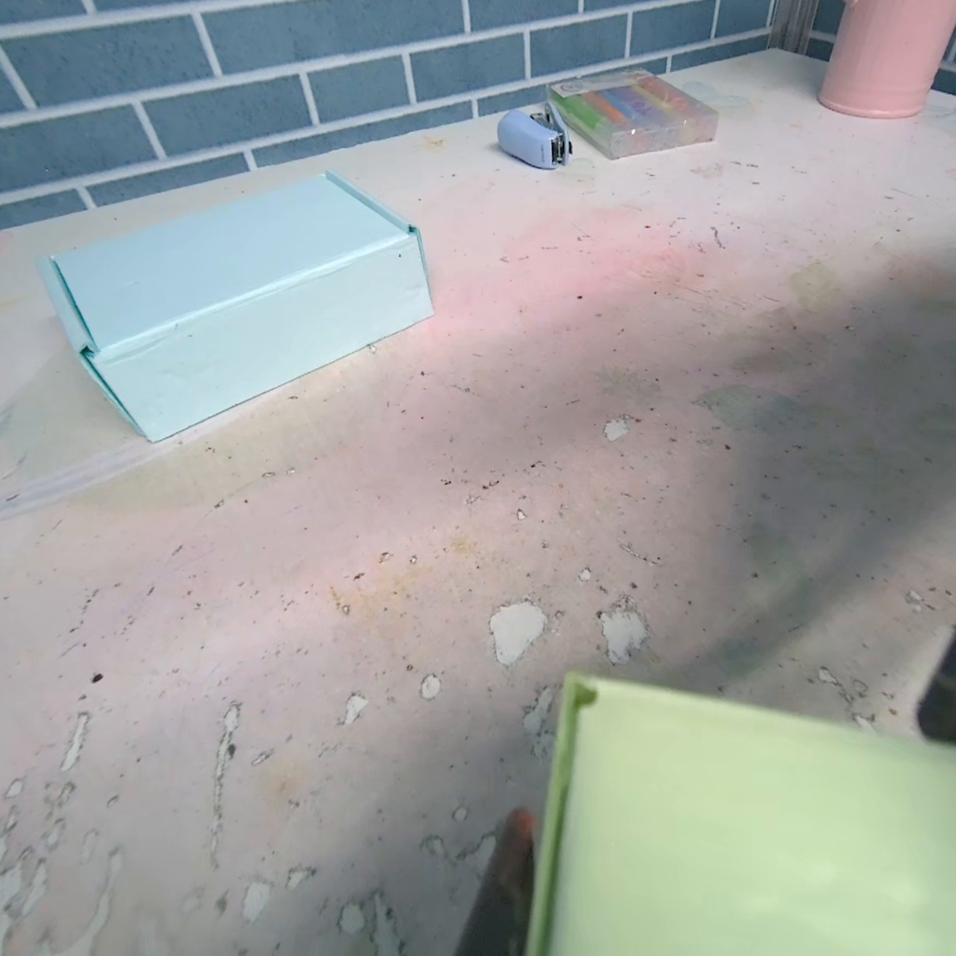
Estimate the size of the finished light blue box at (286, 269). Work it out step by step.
Physical size ≈ 15.2 cm
Opposite edges: (80, 357), (404, 220)
Size in pixels = √((404 - 80)² + (357 - 220)²) = 352 px
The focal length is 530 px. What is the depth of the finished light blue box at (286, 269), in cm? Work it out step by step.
Depth = focal length × physical size / size in pixels = 530 × 15.2 / 352 = 22.9 cm
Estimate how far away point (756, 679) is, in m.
0.17
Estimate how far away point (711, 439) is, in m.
0.23
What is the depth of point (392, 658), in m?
0.18
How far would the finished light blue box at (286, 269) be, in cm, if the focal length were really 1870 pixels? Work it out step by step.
Depth = focal length × physical size / size in pixels = 1870 × 15.2 / 352 = 80.8 cm
